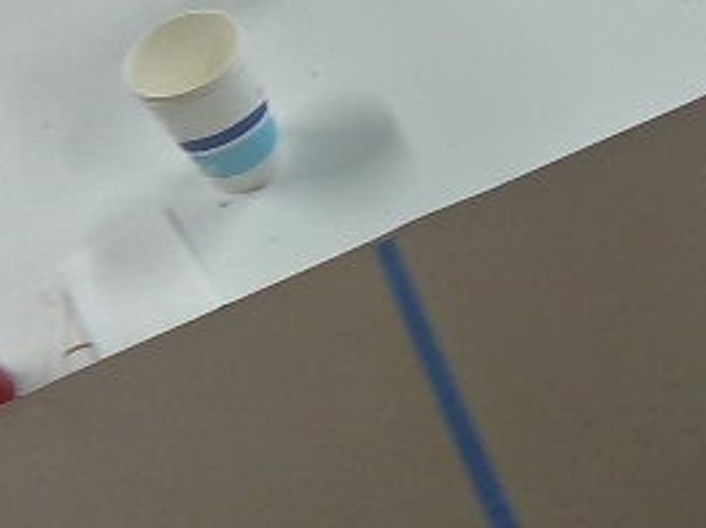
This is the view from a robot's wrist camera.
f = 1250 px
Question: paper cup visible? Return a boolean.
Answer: true

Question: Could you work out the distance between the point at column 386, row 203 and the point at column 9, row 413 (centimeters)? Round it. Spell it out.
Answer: twenty-four centimetres

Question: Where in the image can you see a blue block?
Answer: not in view

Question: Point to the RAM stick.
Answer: no RAM stick in view

